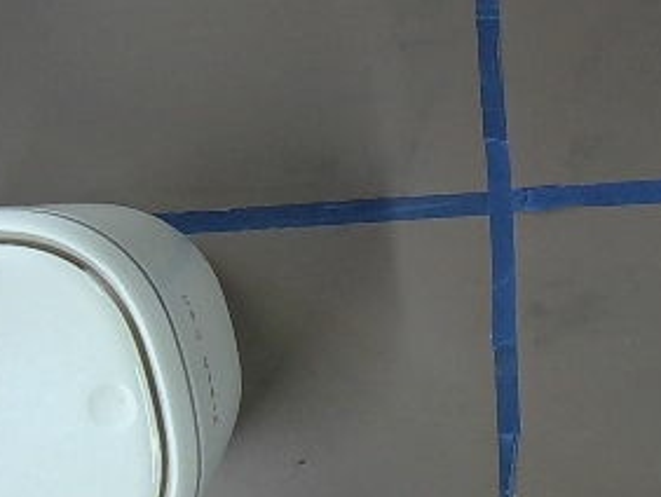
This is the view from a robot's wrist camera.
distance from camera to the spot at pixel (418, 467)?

472 millimeters or so.

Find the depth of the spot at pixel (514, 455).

Approximately 468 millimeters.

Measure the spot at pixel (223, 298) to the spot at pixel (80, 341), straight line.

Around 116 millimeters.

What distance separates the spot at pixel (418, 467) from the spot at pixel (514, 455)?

Roughly 43 millimeters in a straight line.

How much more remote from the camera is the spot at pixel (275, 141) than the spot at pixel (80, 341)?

Roughly 125 millimeters farther from the camera.

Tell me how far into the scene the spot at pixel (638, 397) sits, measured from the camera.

The camera is 461 millimeters from the spot at pixel (638, 397).

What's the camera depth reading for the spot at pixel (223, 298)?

Depth: 448 millimeters.

